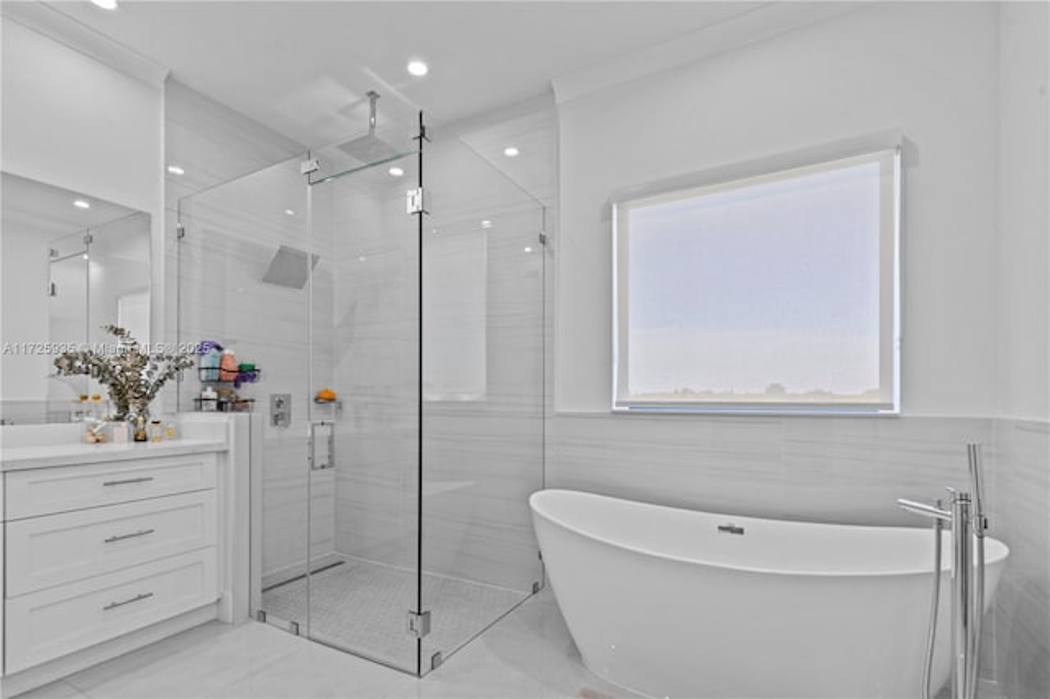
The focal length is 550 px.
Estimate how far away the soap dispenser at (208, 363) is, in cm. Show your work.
Edge pixels: (211, 348), (207, 382)
Actual size ≈ 16.7 cm
Size in the image = √((211 - 207)² + (382 - 348)²) = 34 px
Depth = focal length · actual size / size in the image = 550 · 16.7 / 34 = 270.1 cm
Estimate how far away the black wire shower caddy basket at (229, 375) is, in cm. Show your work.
Edge pixels: (199, 379), (260, 373)
Actual size ≈ 30.0 cm
Size in the image = √((260 - 199)² + (379 - 373)²) = 61 px
Depth = focal length · actual size / size in the image = 550 · 30.0 / 61 = 270.5 cm
